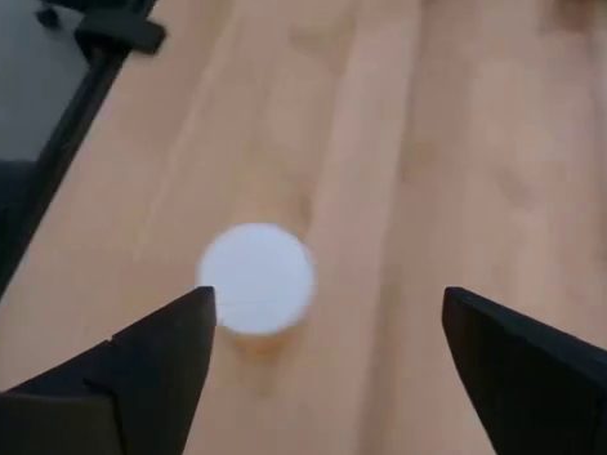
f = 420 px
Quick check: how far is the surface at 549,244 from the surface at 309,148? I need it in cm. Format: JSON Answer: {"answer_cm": 15.1}
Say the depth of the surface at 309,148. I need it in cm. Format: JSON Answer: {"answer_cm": 25.8}
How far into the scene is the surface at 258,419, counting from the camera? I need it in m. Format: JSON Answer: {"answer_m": 0.196}
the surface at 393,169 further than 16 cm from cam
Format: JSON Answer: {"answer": true}
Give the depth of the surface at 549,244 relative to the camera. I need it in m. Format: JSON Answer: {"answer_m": 0.243}
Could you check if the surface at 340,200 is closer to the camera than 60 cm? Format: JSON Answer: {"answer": true}
